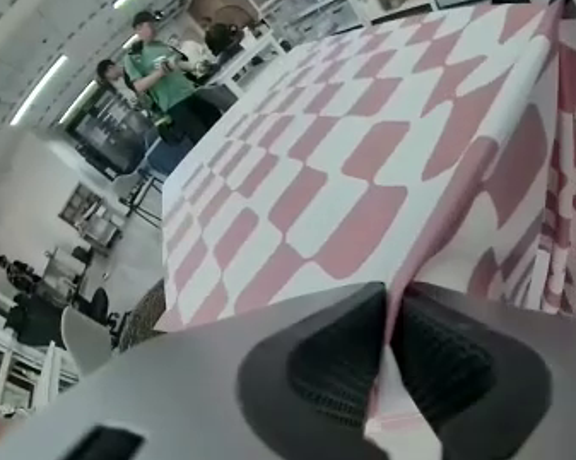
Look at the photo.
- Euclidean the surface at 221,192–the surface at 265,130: 5.9 in.
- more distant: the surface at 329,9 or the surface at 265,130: The surface at 329,9.
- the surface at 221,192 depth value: 20.1 in.
